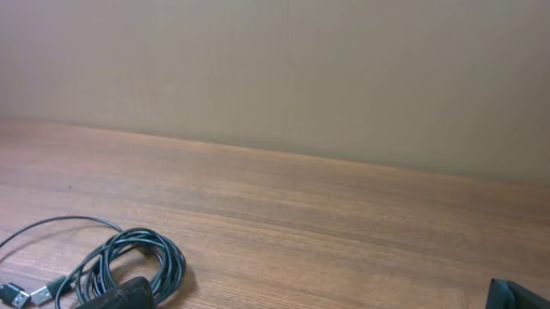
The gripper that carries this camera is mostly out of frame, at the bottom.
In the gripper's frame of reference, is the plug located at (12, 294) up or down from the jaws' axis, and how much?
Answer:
Down 0.165 metres
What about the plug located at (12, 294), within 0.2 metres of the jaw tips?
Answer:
No
